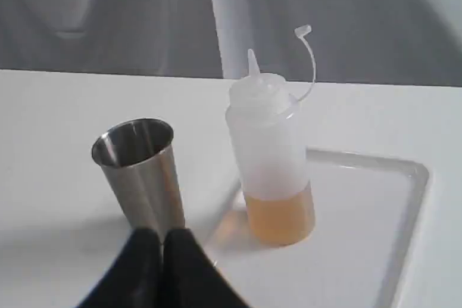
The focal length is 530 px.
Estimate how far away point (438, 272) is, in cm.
50.4
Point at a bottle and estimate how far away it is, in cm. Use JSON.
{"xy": [271, 156], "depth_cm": 48.7}
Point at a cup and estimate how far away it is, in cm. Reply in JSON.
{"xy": [143, 176], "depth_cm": 54.3}
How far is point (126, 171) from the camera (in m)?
0.535
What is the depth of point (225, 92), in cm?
89.6
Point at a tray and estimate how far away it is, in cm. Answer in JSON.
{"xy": [370, 263], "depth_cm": 52.9}
